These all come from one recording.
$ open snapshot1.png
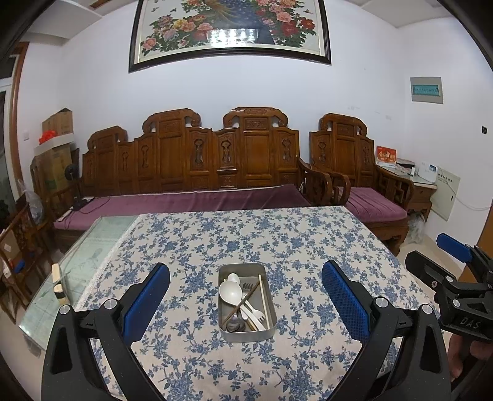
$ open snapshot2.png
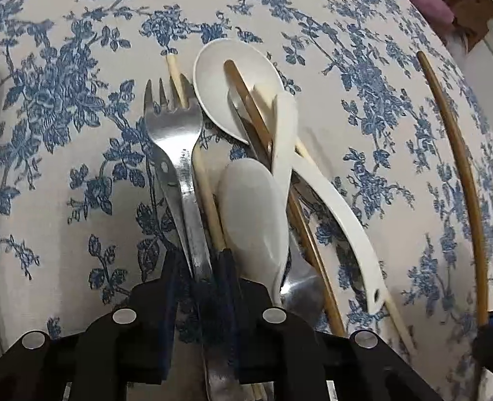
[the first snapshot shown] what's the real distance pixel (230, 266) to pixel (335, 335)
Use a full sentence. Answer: Pixel (230, 266) and pixel (335, 335) sit about 32.7 cm from each other.
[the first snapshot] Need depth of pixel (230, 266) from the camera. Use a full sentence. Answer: The distance from the camera to pixel (230, 266) is 50.3 cm.
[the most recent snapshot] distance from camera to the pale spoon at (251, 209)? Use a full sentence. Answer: The distance between the camera and the pale spoon at (251, 209) comes out to 12.8 cm.
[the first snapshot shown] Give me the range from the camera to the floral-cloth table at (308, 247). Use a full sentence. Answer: The depth of the floral-cloth table at (308, 247) is 64.0 cm.
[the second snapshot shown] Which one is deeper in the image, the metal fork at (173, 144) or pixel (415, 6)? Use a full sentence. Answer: Between pixel (415, 6) and the metal fork at (173, 144), the more distant from the lens is pixel (415, 6).
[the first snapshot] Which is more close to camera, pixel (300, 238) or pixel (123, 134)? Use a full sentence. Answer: Of pixel (123, 134) and pixel (300, 238), the one nearer the lens is pixel (300, 238).
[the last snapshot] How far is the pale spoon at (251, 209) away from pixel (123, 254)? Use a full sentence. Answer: distance from the pale spoon at (251, 209) to pixel (123, 254) is roughly 6.0 cm
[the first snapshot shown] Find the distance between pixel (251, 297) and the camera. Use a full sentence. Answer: Along the camera's viewing axis, pixel (251, 297) is 45.3 cm out.
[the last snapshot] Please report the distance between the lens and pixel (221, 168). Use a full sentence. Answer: Pixel (221, 168) appears at a camera distance of 15.3 cm.
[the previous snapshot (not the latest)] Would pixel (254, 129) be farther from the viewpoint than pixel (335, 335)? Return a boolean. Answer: True
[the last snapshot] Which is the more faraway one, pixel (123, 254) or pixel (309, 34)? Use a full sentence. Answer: Depth comparison of pixel (123, 254) and pixel (309, 34): the farther is pixel (309, 34).
